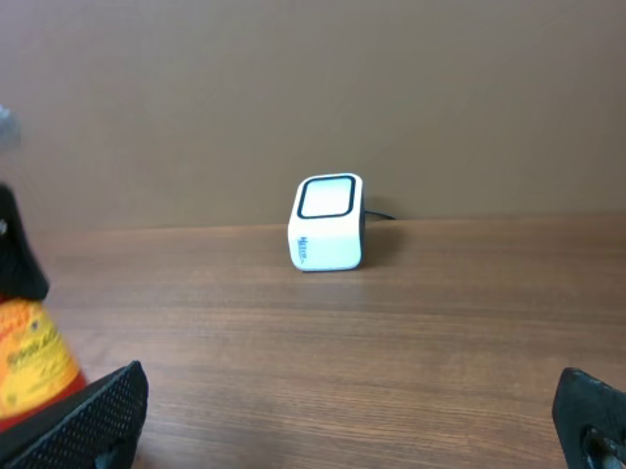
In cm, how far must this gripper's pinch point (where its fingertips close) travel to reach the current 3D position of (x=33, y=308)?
28.4

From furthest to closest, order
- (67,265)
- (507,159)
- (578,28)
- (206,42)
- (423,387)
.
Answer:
(67,265) → (206,42) → (507,159) → (578,28) → (423,387)

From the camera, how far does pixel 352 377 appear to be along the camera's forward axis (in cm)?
35.5

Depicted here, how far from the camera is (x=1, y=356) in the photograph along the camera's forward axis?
0.938ft

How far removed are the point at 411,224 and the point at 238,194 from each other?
28.4cm

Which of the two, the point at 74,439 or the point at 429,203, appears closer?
the point at 74,439

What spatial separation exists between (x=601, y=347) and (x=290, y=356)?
0.268 meters

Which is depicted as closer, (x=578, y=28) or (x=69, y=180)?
(x=578, y=28)

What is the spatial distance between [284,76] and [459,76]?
0.772ft

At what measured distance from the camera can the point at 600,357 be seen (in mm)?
318

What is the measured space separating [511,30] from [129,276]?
593 millimetres

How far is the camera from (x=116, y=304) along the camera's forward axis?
552mm

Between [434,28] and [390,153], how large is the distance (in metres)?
0.169

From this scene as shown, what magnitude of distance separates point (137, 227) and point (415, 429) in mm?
654

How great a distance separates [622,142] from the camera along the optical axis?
0.494 meters

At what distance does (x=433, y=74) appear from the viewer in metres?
0.529

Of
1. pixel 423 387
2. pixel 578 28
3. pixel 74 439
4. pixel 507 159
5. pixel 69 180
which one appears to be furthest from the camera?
pixel 69 180

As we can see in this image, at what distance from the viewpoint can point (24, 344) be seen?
0.292 meters

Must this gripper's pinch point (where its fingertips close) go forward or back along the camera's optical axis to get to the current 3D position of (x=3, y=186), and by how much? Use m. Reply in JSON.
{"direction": "forward", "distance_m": 0.171}

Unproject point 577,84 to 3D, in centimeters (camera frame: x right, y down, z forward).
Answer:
(32.0, -18.3, 48.2)

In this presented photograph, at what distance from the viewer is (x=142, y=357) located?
440 millimetres

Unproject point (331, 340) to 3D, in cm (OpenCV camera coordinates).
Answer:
(1.9, 10.1, 40.4)

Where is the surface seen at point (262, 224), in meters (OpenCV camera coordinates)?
(-0.081, -0.016, 0.711)

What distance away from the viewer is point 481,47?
19.59 inches

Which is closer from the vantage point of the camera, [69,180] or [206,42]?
[206,42]

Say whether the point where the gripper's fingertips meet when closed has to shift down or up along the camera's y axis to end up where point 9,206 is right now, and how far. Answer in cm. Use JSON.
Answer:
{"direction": "up", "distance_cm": 5.1}

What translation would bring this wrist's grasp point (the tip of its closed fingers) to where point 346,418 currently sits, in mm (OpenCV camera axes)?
(17, 104, 223)
